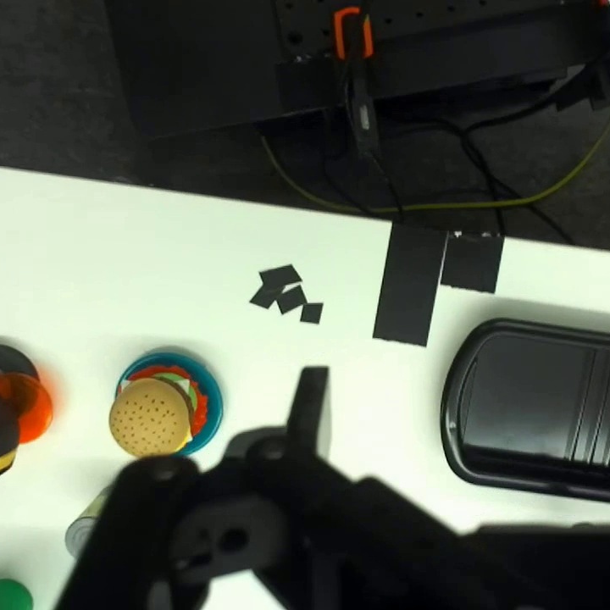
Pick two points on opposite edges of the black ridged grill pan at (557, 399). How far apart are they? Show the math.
Actual span ≈ 15.1 cm
Opposite edges: (575, 497), (597, 332)
Apparent span = √((597 - 575)² + (497 - 332)²) = 166 px
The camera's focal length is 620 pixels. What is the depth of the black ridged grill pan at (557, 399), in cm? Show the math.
Depth = focal length × actual span / apparent span = 620 × 15.1 / 166 = 56.4 cm
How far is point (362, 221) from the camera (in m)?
0.551
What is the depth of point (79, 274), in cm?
55.6
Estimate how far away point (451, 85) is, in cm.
53.3
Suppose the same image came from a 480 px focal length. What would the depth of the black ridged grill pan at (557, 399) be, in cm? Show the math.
Depth = focal length × actual span / apparent span = 480 × 15.1 / 166 = 43.7 cm
